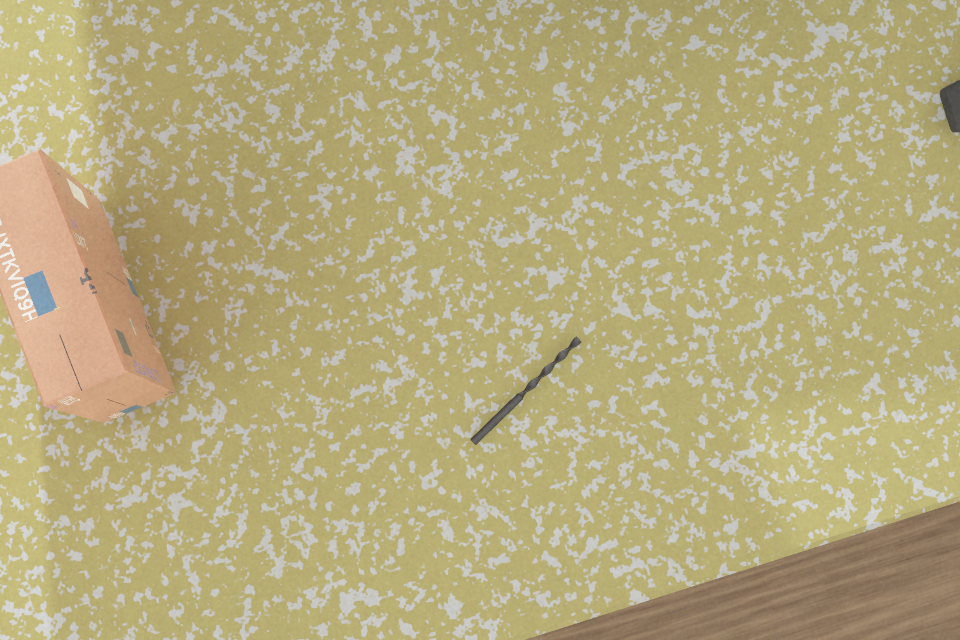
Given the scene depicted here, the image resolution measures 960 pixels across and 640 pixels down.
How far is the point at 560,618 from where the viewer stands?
58.0cm

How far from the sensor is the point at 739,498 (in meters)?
0.585

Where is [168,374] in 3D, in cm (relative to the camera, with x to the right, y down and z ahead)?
(-11.3, 2.0, 58.8)

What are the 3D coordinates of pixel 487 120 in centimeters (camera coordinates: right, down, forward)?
(0.3, -7.4, 60.3)

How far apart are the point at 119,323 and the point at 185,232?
0.076m

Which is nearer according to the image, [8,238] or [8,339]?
[8,238]

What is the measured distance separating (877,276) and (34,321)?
299mm

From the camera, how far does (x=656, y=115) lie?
1.978 feet

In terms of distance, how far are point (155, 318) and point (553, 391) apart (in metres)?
0.148

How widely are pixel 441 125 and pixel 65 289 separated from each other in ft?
0.526

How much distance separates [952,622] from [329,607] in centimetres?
104.3

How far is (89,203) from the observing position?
571 millimetres

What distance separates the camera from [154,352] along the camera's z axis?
577mm

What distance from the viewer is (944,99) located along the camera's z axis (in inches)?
23.57

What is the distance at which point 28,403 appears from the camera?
23.21 inches

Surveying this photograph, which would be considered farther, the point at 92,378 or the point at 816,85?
the point at 816,85

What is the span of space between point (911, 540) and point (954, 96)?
3.186ft

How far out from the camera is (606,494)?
0.585 meters

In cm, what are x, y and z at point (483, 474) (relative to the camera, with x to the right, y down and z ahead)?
(0.1, 5.6, 58.6)

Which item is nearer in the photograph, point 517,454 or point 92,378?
point 92,378

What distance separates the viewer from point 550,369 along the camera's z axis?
58.9 centimetres
